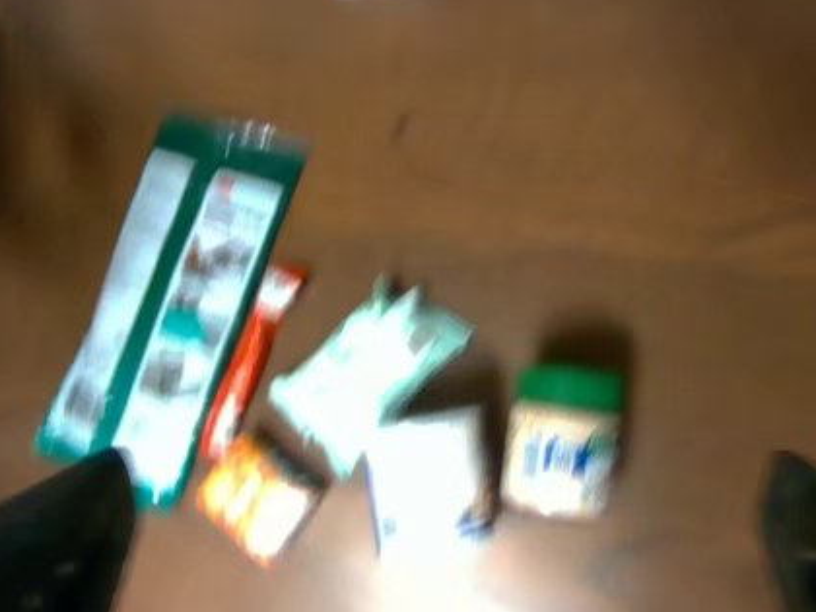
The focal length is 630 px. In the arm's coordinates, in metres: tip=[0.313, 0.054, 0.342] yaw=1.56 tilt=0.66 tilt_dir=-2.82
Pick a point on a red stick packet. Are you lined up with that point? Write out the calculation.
Red stick packet: pixel (284, 278)
Going straight down, the gripper lands at: (560, 425)
Gap right in the image ≈ -0.210 m
Gap up in the image ≈ 0.104 m
Image right, in the arm's axes = (cos(yaw), sin(yaw)) = (cos(1.56), sin(1.56)) = (0.011, 1.000)
Image up, in the arm's axes = (-sin(yaw), cos(yaw)) = (-1.000, 0.011)
Move = gap right · image right + gap up · image up = -0.210 · (0.011, 1.000) + 0.104 · (-1.000, 0.011) = (-0.106, -0.209) m
New position = tip + move = (0.313, 0.054) + (-0.106, -0.209) = (0.207, -0.155) m
Distance to move = √((-0.106)² + (-0.209)²) = 0.234 m
Lined up (within 0.02 m)? 0.234 ≥ 0.02, so no
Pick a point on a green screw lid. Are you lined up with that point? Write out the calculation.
Green screw lid: pixel (570, 385)
Going straight down, the gripper lands at: (560, 425)
Gap right in the image ≈ 0.006 m
Gap up in the image ≈ 0.023 m
Image right, in the arm's axes = (cos(yaw), sin(yaw)) = (cos(1.56), sin(1.56)) = (0.011, 1.000)
Image up, in the arm's axes = (-sin(yaw), cos(yaw)) = (-1.000, 0.011)
Move = gap right · image right + gap up · image up = 0.006 · (0.011, 1.000) + 0.023 · (-1.000, 0.011) = (-0.023, 0.006) m
New position = tip + move = (0.313, 0.054) + (-0.023, 0.006) = (0.290, 0.060) m
Distance to move = √((-0.023)² + 0.006²) = 0.024 m
Lined up (within 0.02 m)? 0.024 ≥ 0.02, so no
